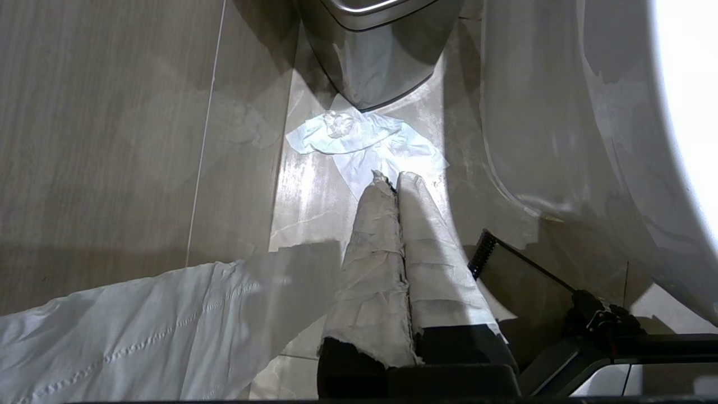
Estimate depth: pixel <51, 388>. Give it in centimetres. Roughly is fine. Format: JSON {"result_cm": 8}
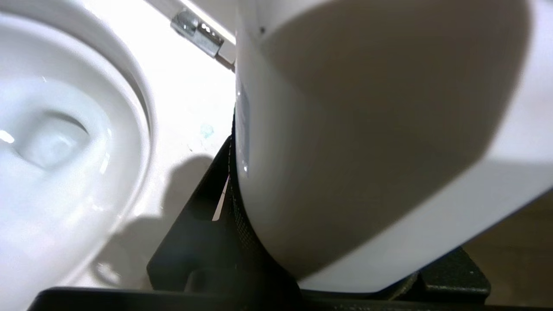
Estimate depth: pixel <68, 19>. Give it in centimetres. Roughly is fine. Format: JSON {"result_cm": 27}
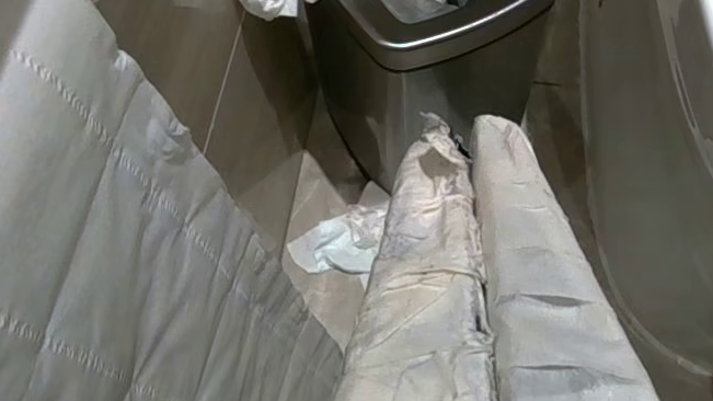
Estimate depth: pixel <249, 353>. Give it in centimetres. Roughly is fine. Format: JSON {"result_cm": 32}
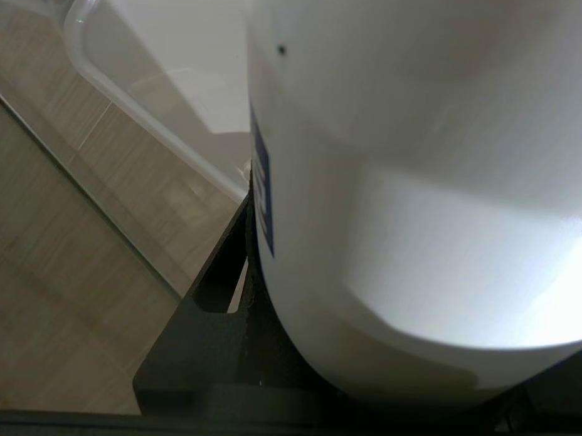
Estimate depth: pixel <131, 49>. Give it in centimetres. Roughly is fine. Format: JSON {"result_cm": 26}
